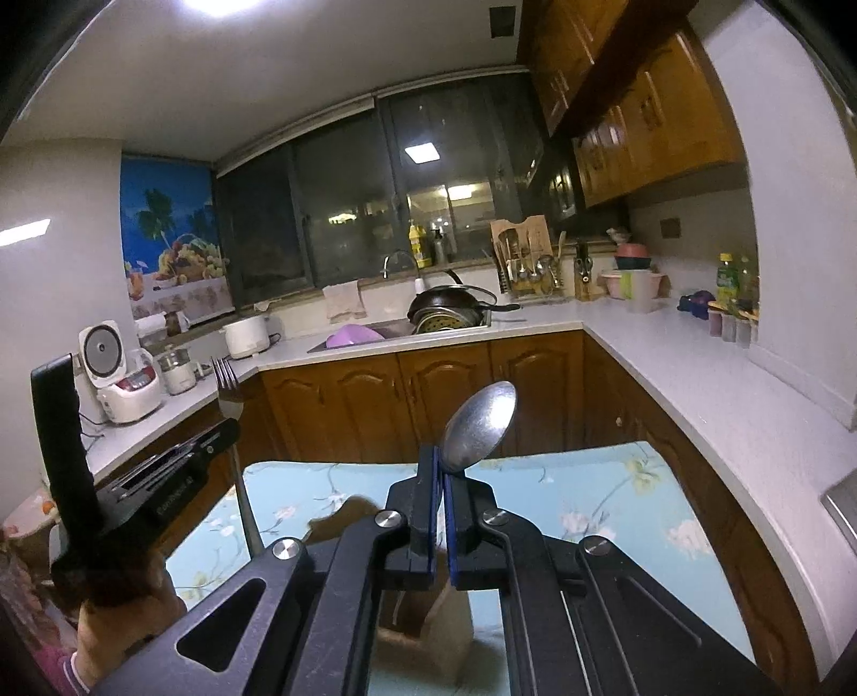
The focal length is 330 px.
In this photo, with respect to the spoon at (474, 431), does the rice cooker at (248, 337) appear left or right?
Left.
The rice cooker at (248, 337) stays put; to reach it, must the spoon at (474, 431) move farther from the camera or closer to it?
Farther.
